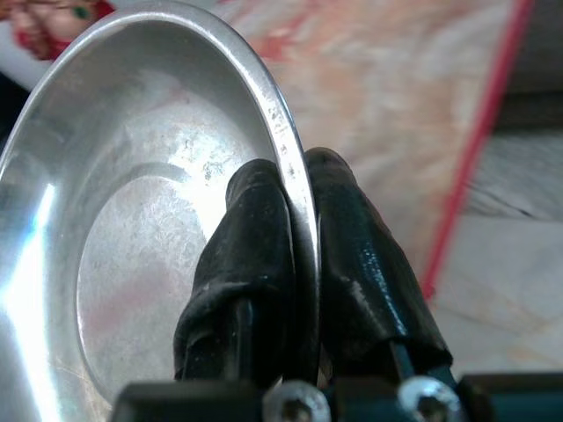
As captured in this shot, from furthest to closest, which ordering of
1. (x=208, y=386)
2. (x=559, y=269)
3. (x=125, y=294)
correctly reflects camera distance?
(x=559, y=269), (x=125, y=294), (x=208, y=386)

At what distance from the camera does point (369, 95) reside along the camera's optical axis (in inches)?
8.53

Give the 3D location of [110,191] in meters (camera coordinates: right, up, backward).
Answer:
(-0.079, 0.007, -0.163)

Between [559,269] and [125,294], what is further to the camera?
[559,269]

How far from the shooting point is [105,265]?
155mm

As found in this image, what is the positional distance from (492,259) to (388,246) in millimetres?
991

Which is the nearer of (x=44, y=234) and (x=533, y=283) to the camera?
(x=44, y=234)

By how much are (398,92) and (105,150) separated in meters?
0.163

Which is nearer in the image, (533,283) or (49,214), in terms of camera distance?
(49,214)

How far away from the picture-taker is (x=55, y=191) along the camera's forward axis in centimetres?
18.2

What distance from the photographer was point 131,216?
14.8 cm

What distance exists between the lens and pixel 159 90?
0.139 meters

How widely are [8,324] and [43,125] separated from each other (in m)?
0.099

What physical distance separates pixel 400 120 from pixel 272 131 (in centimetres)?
14.5

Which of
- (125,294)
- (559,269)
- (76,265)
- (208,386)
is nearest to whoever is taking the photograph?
(208,386)

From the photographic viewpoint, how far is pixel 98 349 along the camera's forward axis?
0.488ft

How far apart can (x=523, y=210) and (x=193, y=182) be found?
40.67 inches

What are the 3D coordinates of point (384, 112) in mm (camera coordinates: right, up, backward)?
(60, 55, -207)

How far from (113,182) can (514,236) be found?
0.998 m

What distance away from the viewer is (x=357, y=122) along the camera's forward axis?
8.30 inches

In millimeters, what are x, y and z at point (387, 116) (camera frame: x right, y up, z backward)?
(61, 52, -205)

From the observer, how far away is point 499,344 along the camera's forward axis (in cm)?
80.2

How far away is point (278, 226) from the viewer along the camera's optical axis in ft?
0.208
